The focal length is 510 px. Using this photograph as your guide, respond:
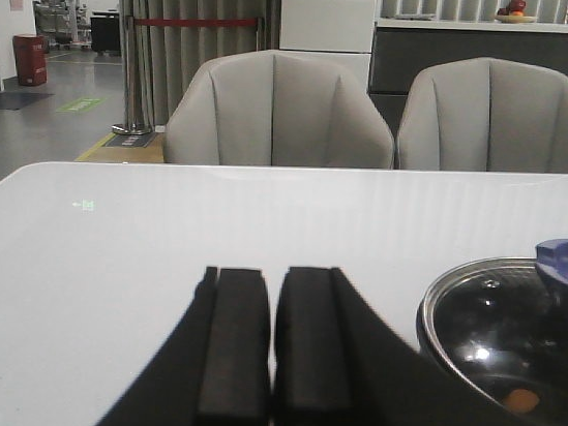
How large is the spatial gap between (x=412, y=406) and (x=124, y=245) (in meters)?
0.556

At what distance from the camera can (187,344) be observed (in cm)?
8.6

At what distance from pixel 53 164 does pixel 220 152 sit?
38.6cm

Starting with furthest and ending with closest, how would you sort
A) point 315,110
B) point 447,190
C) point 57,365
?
point 315,110
point 447,190
point 57,365

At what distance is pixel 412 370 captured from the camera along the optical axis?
0.254ft

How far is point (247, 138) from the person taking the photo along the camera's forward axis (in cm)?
114.2

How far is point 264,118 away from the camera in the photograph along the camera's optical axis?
45.40 inches

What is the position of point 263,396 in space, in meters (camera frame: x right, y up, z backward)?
(-0.003, -0.027, -0.076)

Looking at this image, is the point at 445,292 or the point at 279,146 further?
the point at 279,146

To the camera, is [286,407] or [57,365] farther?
[57,365]

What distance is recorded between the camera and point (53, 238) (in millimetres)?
593

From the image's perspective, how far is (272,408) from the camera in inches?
3.10

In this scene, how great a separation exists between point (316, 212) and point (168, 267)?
23.8 cm

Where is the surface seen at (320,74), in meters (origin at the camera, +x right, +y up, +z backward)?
(0.082, 0.312, -1.133)

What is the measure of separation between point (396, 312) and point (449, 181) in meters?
0.431

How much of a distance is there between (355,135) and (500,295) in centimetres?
76.9

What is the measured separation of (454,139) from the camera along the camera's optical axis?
1.166 metres

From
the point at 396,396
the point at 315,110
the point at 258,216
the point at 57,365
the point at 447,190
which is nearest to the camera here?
the point at 396,396

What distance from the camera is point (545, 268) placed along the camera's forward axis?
0.950 ft

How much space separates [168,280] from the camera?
520 millimetres

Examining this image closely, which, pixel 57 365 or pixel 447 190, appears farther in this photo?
pixel 447 190

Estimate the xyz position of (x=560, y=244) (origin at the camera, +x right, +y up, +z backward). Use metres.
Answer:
(0.162, -0.018, -0.305)

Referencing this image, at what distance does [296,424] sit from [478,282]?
0.321 meters
